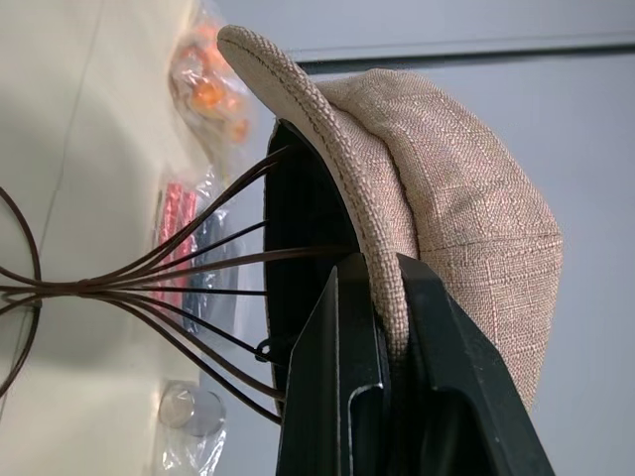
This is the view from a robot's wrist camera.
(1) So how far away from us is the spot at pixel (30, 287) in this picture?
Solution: approximately 27.1 centimetres
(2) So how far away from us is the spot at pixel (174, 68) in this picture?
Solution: approximately 48.0 centimetres
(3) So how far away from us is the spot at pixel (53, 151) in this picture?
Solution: approximately 30.4 centimetres
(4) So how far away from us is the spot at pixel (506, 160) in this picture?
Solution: approximately 12.4 centimetres
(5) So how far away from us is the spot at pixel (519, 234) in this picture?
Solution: approximately 10.9 centimetres
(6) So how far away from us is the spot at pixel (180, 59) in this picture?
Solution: approximately 48.5 centimetres
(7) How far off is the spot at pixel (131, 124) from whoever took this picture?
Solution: approximately 41.0 centimetres
